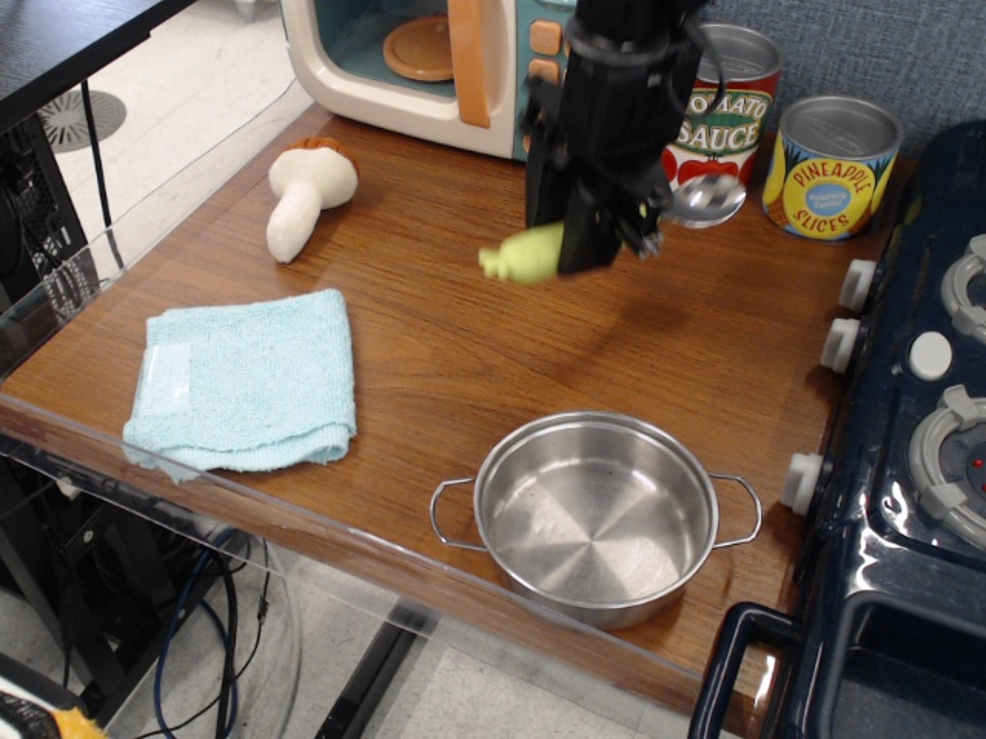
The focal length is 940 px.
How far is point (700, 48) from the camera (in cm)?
36.7
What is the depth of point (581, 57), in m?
0.352
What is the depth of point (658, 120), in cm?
38.5
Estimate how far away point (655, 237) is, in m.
0.378
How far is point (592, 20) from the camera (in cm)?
35.0
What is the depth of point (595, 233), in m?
0.394
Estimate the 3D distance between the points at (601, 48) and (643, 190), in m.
0.056
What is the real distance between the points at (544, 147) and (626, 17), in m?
0.079
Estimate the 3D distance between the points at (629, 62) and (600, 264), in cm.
10.4
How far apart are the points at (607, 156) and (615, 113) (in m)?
0.019
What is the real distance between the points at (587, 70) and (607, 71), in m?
0.013
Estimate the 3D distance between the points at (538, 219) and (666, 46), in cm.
10.5
